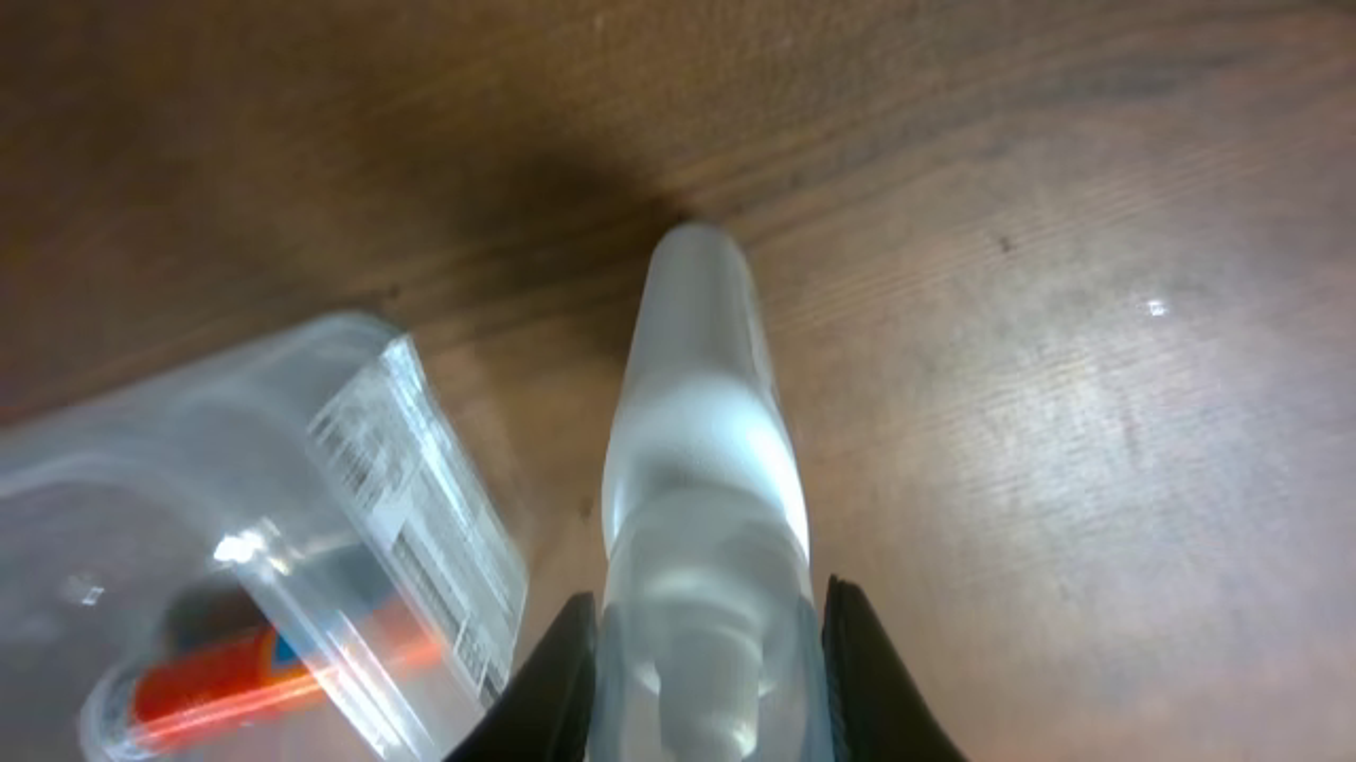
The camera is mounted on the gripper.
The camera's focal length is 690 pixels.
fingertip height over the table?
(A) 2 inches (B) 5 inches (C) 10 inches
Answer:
(B)
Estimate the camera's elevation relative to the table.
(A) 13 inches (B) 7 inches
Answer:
(B)
